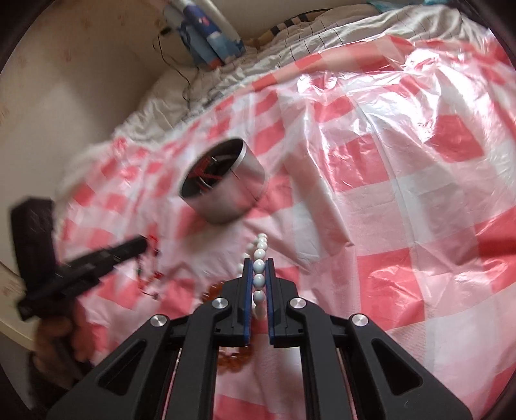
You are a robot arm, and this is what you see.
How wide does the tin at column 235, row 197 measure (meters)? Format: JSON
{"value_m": 0.088}
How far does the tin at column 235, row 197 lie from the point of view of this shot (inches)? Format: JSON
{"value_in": 7.8}
